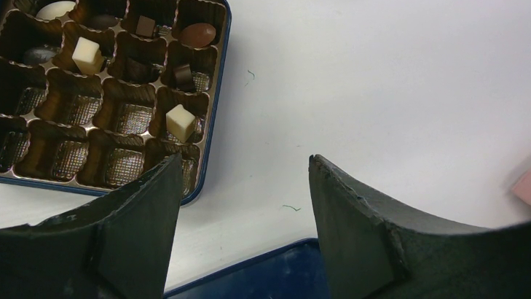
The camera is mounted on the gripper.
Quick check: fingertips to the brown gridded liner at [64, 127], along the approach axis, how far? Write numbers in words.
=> Seven centimetres
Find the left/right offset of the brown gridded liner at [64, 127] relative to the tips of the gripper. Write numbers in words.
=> Left fourteen centimetres
